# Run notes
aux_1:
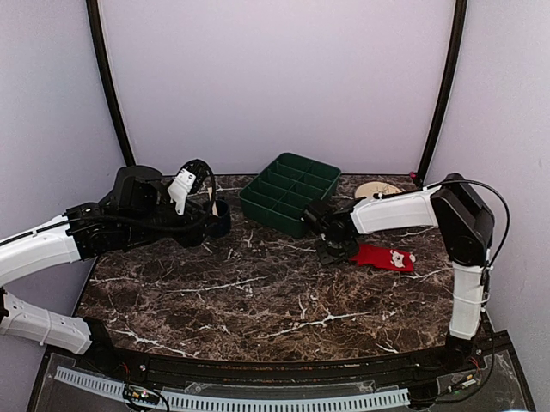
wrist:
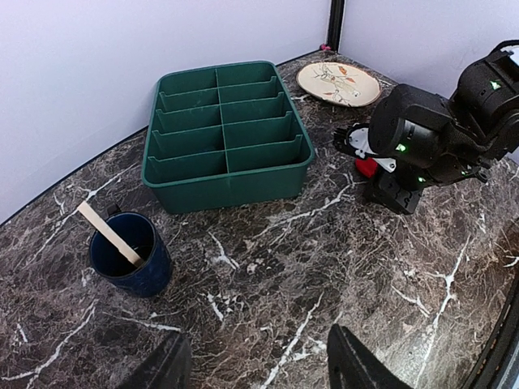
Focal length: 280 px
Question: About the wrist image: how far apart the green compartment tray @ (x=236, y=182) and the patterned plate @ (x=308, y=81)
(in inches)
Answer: 14.8 in

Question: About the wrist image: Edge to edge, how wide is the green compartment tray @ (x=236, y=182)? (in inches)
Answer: 9.3 in

